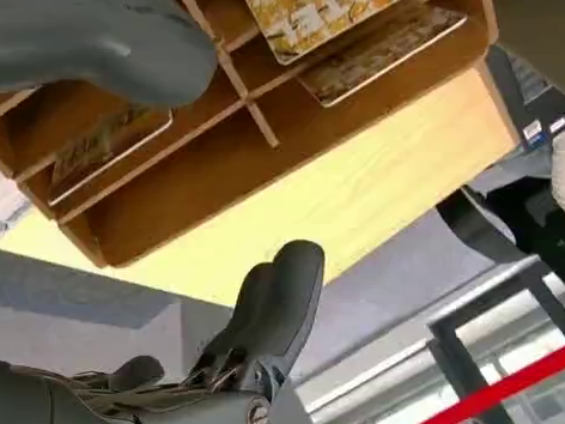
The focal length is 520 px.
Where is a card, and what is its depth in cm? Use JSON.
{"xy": [345, 72], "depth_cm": 19.2}
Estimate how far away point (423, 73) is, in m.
0.222
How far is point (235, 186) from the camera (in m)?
0.235
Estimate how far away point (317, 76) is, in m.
0.201
